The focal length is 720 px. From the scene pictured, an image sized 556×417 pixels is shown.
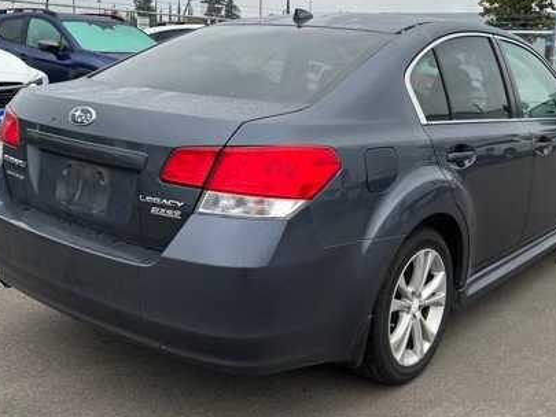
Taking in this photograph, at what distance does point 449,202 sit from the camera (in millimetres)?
3017

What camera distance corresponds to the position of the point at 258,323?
2401mm

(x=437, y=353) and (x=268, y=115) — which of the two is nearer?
(x=268, y=115)

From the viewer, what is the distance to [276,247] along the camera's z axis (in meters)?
2.36

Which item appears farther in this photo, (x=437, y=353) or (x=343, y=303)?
(x=437, y=353)

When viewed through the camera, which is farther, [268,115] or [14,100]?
[14,100]

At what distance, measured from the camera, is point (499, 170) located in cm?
343

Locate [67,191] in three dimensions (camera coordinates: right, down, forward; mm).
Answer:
(-804, -68, 2828)

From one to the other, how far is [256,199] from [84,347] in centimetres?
148

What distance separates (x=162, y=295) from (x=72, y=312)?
0.53 meters

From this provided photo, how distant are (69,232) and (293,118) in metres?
0.96

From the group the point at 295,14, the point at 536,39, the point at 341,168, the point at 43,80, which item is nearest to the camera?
the point at 341,168

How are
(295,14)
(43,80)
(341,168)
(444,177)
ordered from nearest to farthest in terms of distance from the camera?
1. (341,168)
2. (444,177)
3. (295,14)
4. (43,80)

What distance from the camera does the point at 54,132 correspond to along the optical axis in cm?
286

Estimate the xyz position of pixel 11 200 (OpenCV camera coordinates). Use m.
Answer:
(-1.11, -0.03, 3.11)

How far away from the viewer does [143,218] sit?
2.56 m

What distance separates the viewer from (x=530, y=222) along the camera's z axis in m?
3.93

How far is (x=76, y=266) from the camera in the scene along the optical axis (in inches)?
106

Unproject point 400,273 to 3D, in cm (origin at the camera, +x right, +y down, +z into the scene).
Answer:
(49, 26, 284)

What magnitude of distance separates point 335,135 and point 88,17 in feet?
28.8

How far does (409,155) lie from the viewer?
283cm

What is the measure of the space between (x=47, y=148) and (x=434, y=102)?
5.37ft

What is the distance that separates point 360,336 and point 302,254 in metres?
0.50
